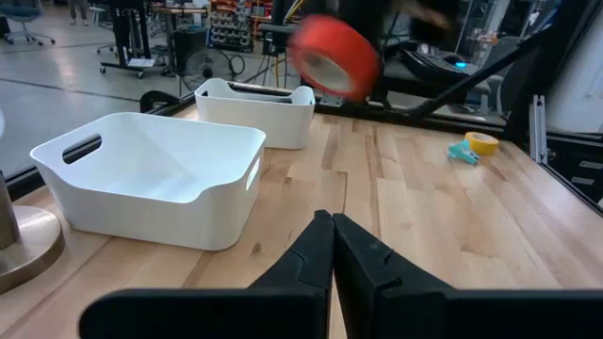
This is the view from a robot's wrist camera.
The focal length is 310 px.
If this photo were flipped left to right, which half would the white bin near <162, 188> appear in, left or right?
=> Right
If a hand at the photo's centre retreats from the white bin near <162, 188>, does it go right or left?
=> Right
